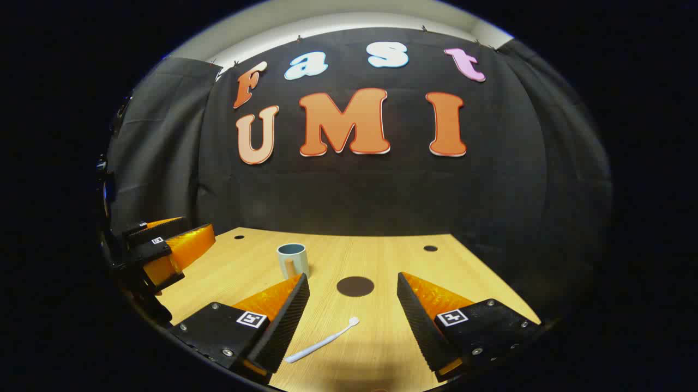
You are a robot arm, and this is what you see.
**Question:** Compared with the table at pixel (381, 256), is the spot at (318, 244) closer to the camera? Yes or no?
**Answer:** No.

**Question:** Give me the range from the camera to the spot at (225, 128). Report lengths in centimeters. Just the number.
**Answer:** 69.4

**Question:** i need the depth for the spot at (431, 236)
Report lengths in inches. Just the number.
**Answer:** 25.2

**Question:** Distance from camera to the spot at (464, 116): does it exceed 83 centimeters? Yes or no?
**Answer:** No.

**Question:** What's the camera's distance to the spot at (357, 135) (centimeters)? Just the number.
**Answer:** 61.3

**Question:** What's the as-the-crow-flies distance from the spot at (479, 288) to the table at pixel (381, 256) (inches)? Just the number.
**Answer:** 12.5

